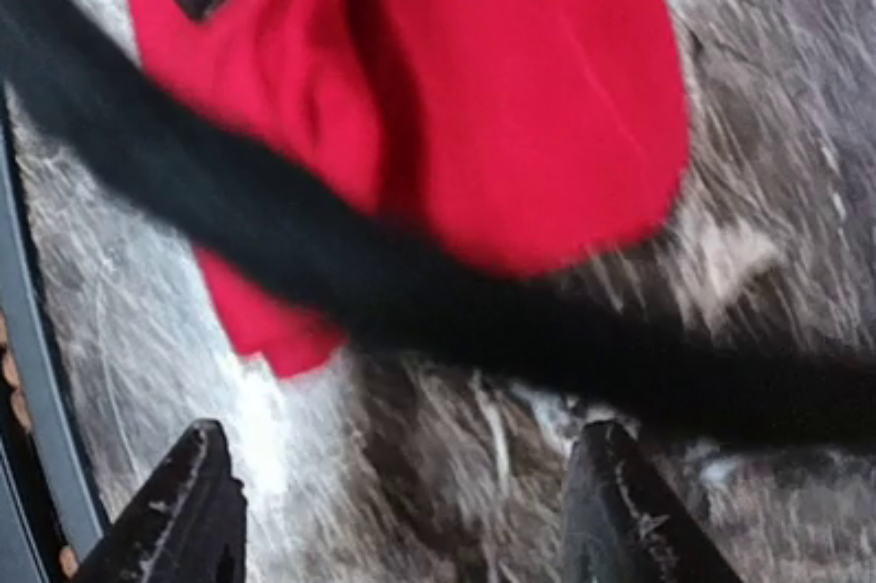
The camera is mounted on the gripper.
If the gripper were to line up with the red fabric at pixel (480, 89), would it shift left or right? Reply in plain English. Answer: The answer is right.
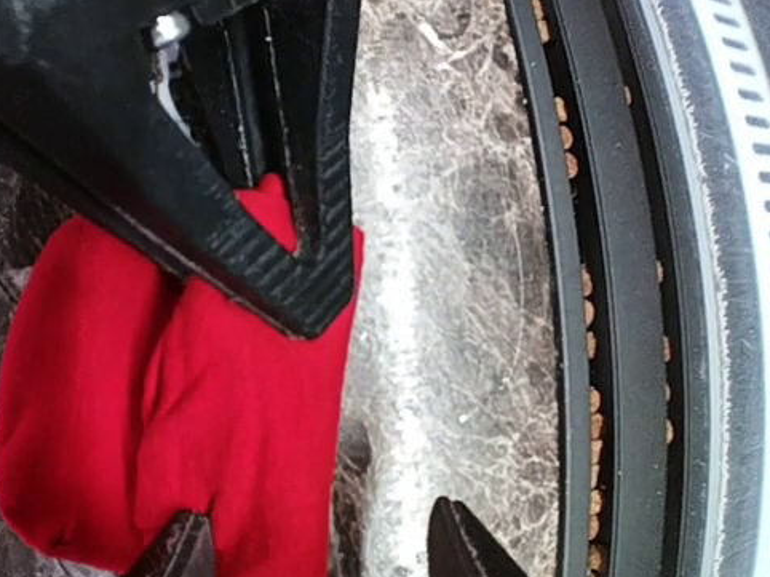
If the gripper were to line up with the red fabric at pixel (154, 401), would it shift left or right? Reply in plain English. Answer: The answer is left.
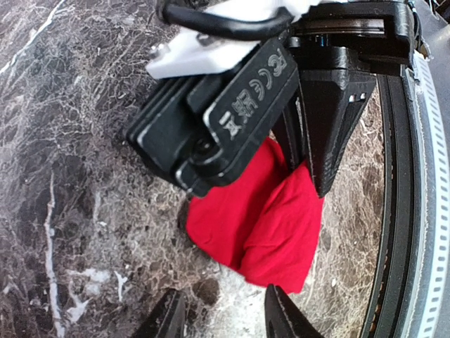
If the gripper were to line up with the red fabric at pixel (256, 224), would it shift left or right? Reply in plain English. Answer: The answer is right.
